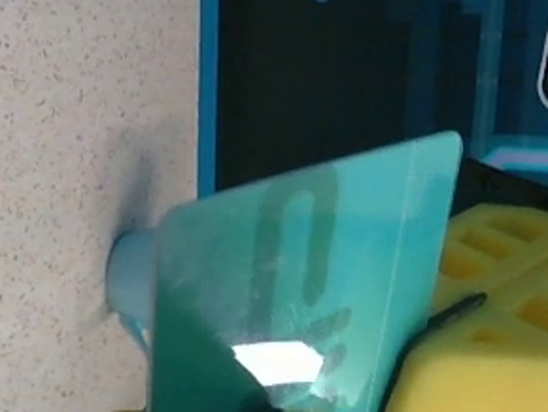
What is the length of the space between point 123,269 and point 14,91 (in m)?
0.16

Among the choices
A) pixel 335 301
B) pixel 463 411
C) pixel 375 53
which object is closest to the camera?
pixel 335 301

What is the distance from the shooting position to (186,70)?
1.959 ft

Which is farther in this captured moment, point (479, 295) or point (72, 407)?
point (72, 407)

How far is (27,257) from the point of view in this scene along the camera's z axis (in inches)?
15.69

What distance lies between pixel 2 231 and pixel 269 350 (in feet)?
1.05

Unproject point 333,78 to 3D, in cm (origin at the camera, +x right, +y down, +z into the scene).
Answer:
(5.3, -11.6, 67.4)

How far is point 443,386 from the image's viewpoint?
113 millimetres

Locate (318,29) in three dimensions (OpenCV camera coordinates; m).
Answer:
(0.039, -0.160, 0.668)

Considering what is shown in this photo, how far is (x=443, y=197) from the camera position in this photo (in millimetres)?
102

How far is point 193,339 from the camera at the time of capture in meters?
0.07

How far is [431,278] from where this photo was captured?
11.0 cm

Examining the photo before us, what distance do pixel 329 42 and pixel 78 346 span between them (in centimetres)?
35.8

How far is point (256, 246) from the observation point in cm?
7.7

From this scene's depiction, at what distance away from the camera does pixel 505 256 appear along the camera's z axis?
143mm

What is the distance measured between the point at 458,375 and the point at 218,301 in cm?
5.2

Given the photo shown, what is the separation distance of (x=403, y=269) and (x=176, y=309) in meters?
0.04

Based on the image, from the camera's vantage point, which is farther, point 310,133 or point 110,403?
point 310,133

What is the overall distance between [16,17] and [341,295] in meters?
0.33

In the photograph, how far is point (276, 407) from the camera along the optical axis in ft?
0.29

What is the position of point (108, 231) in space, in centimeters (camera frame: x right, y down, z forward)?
(-11.2, 1.7, 49.1)

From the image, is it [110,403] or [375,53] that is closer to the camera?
[110,403]

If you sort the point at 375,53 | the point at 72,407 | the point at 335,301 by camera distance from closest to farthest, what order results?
the point at 335,301 → the point at 72,407 → the point at 375,53
